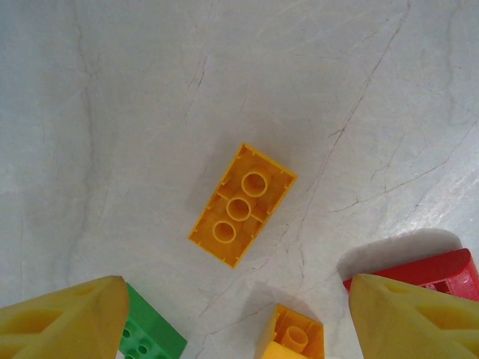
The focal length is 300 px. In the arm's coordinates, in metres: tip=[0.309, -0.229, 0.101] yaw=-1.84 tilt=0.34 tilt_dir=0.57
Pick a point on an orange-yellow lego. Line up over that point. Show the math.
Orange-yellow lego: at (255, 183)
Spot straight below the gripper: (267, 223)
Error right in the image ≈ -0.008 m
Error up in the image ≈ 0.020 m
Image right, in the arm's axes = (cos(yaw), sin(yaw)) = (cos(-1.84), sin(-1.84)) = (-0.266, -0.964)
Image up, in the arm's axes = (-sin(yaw), cos(yaw)) = (0.964, -0.266)
Move = error right × image right + error up × image up = -0.008 × (-0.266, -0.964) + 0.020 × (0.964, -0.266) = (0.021, 0.002) m
Target = tip + move = (0.309, -0.229) + (0.021, 0.002) = (0.330, -0.227) m
Distance to move = √(0.021² + 0.002²) = 0.021 m
Already lined up (within 0.02 m)? 0.021 ≥ 0.02, so no
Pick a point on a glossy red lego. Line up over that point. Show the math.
Glossy red lego: at (450, 273)
Spot straight below the gripper: (267, 223)
Error right in the image ≈ 0.086 m
Error up in the image ≈ -0.018 m
Image right, in the arm's axes = (cos(yaw), sin(yaw)) = (cos(-1.84), sin(-1.84)) = (-0.266, -0.964)
Image up, in the arm's axes = (-sin(yaw), cos(yaw)) = (0.964, -0.266)
Move = error right × image right + error up × image up = 0.086 × (-0.266, -0.964) + (-0.018) × (0.964, -0.266) = (-0.040, -0.078) m
Target = tip + move = (0.309, -0.229) + (-0.040, -0.078) = (0.269, -0.307) m
Distance to move = √((-0.040)² + (-0.078)²) = 0.088 m
Already lined up (within 0.02 m)? 0.088 ≥ 0.02, so no
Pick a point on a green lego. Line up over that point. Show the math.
Green lego: at (148, 338)
Spot straight below the gripper: (267, 223)
Error right in the image ≈ -0.082 m
Error up in the image ≈ -0.095 m
Image right, in the arm's axes = (cos(yaw), sin(yaw)) = (cos(-1.84), sin(-1.84)) = (-0.266, -0.964)
Image up, in the arm's axes = (-sin(yaw), cos(yaw)) = (0.964, -0.266)
Move = error right × image right + error up × image up = -0.082 × (-0.266, -0.964) + (-0.095) × (0.964, -0.266) = (-0.070, 0.104) m
Target = tip + move = (0.309, -0.229) + (-0.070, 0.104) = (0.239, -0.125) m
Distance to move = √((-0.070)² + 0.104²) = 0.125 m
Already lined up (within 0.02 m)? 0.125 ≥ 0.02, so no
